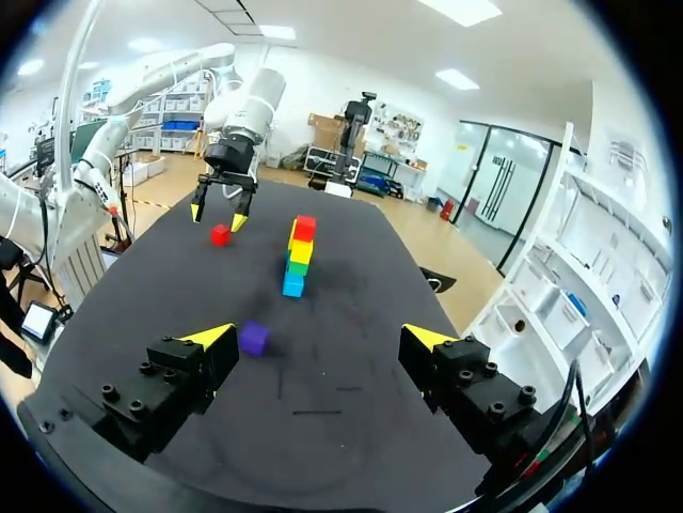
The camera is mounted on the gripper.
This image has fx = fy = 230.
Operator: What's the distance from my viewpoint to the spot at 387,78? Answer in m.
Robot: Roughly 3.50 m.
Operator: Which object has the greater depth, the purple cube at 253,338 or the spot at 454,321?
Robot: I think the spot at 454,321.
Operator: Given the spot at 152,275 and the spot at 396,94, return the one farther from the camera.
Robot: The spot at 396,94 is further.
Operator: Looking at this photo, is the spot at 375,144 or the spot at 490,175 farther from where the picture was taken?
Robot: The spot at 375,144, it's more distant.
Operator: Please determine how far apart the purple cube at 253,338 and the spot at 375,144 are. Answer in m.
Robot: About 4.71 m, straight-line.
